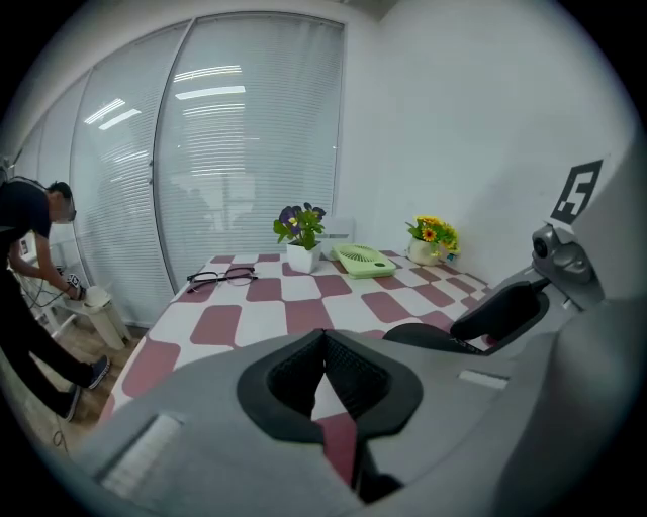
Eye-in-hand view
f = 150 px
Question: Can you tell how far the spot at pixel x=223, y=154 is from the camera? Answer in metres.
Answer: 0.611

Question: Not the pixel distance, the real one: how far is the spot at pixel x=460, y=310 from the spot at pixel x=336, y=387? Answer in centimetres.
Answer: 29.1

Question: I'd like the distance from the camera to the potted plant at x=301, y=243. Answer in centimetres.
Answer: 31.3

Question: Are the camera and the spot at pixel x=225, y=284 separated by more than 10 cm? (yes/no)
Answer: Yes

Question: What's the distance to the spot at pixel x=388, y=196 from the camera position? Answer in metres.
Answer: 0.764

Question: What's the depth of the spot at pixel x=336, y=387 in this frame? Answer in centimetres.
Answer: 8.6

